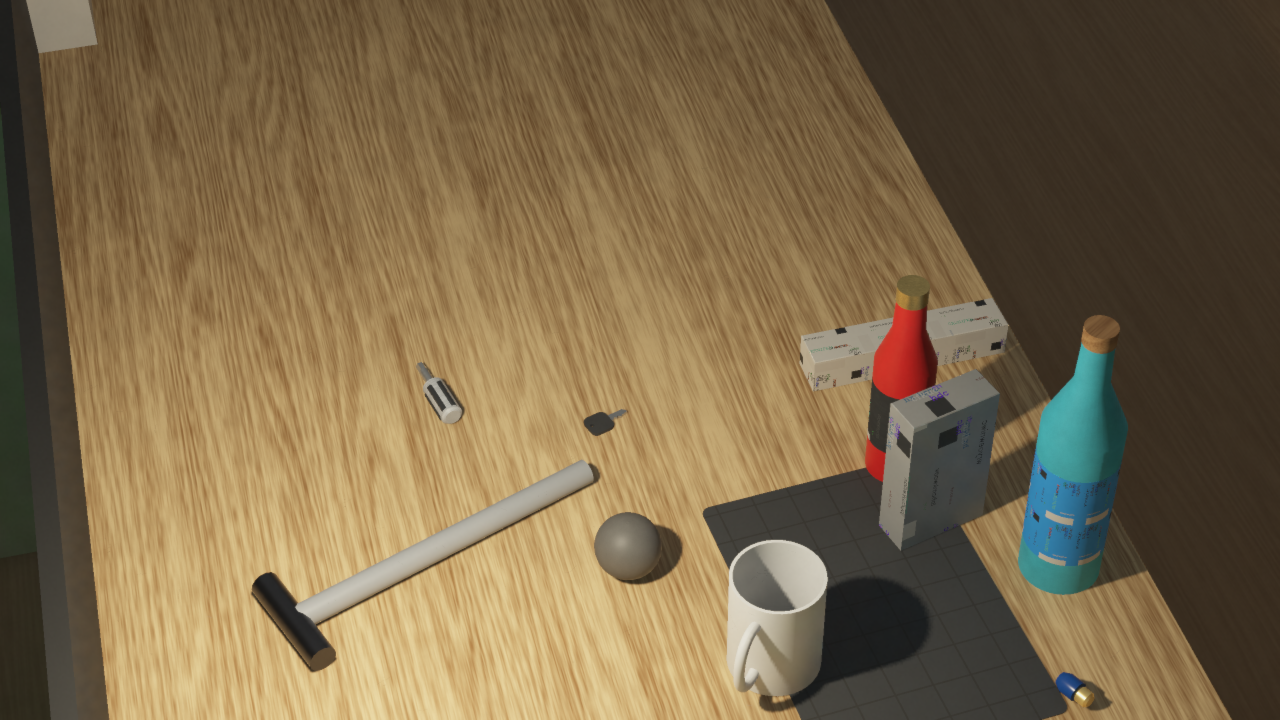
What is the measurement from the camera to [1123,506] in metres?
3.31

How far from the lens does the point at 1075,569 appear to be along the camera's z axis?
203.1 centimetres

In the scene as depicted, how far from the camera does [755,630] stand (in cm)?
190.1

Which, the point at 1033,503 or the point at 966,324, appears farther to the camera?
the point at 966,324

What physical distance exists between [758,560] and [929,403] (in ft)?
0.70

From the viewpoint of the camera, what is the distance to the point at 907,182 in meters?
2.50

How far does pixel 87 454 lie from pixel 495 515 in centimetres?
42.5

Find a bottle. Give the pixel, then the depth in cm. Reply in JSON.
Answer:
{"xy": [899, 365], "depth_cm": 205.7}

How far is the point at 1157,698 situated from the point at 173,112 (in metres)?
1.33

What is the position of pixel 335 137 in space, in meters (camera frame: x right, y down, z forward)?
(-0.352, -0.258, 2.568)

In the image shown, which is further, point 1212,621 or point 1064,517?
point 1212,621

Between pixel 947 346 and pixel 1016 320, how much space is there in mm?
1377

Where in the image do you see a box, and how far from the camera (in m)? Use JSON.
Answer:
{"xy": [860, 343], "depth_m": 2.246}

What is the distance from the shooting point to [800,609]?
1896mm

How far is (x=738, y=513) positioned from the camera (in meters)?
2.13

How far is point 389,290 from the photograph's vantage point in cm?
237.2

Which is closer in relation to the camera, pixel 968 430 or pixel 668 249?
pixel 968 430

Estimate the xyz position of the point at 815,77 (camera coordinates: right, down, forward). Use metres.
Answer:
(0.209, -0.337, 2.646)

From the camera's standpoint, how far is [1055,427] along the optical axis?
1.94m
